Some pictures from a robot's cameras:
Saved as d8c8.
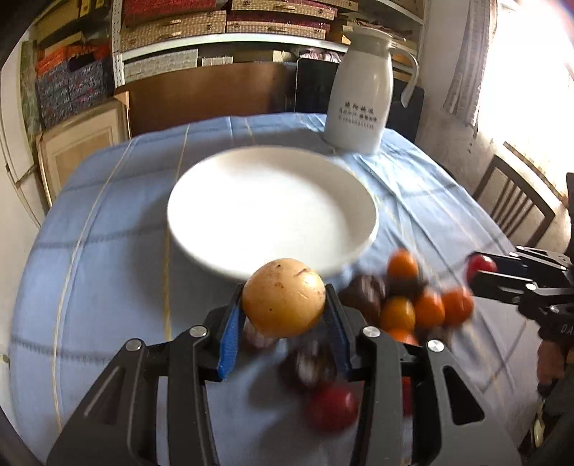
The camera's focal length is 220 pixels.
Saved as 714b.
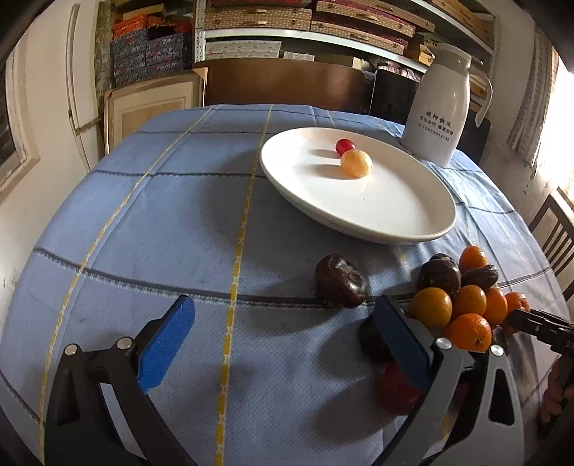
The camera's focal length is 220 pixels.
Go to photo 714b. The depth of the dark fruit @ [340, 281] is 0.139m.
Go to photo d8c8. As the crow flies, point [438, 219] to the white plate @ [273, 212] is 0.286m.
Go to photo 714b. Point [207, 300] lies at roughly 0.152m from the camera.
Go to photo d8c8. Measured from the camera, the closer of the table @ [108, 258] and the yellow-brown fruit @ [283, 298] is the yellow-brown fruit.
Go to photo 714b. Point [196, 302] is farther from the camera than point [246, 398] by 0.044m.
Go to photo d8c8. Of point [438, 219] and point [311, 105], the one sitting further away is point [311, 105].
